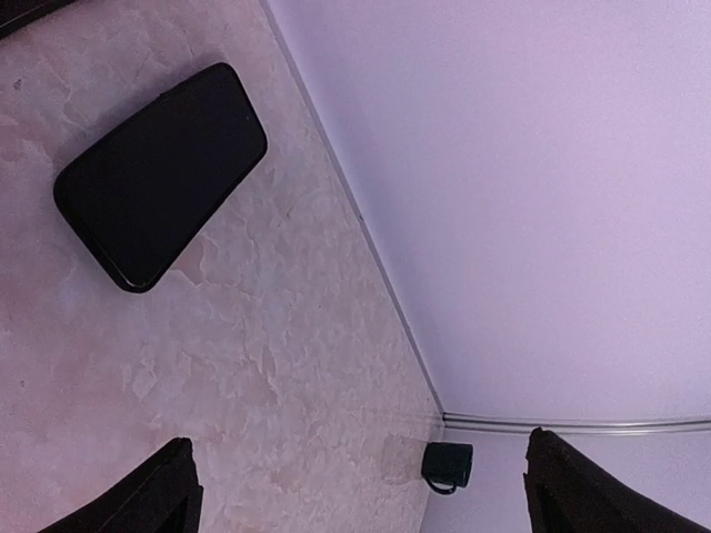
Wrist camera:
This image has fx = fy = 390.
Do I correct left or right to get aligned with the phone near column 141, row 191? My answer: left.
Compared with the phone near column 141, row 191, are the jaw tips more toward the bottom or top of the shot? The jaw tips are closer to the bottom edge than the phone near column 141, row 191.
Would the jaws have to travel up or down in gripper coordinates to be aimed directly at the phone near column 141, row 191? You'd move up.
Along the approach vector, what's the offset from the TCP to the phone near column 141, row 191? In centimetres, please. 11.3 cm from the fingertips.
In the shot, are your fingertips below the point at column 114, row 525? No.
